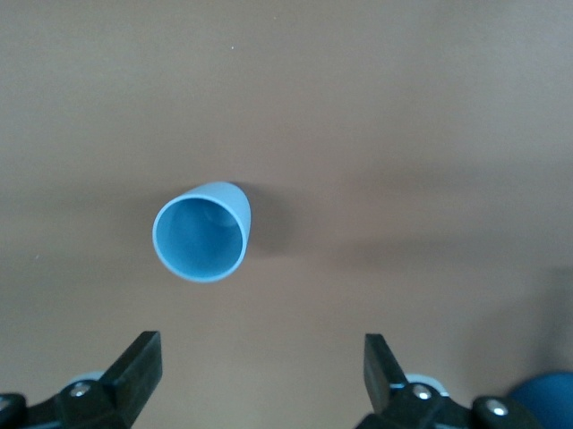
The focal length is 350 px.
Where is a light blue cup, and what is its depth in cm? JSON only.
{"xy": [201, 228], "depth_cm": 38.0}
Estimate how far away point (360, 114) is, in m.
0.35
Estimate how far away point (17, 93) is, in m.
0.36
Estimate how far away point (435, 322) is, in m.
0.43
